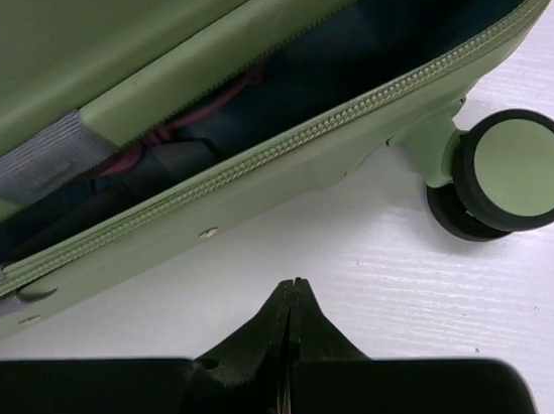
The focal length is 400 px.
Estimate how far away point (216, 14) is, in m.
0.091
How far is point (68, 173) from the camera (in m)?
0.104
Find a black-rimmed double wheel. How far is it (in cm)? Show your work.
Pixel: (516, 164)
Endpoints: (487, 117), (517, 230)
Size in the image = sqrt((517 - 487)^2 + (230 - 117)^2) = 117 px
Physical size ≈ 5.5 cm
Distance from the camera = focal length * physical size / size in the image = 400 * 5.5 / 117 = 18.8 cm
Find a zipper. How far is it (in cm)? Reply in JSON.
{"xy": [29, 270], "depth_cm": 11.1}
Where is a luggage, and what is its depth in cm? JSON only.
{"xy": [152, 119], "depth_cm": 10.6}
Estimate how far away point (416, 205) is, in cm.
22.4
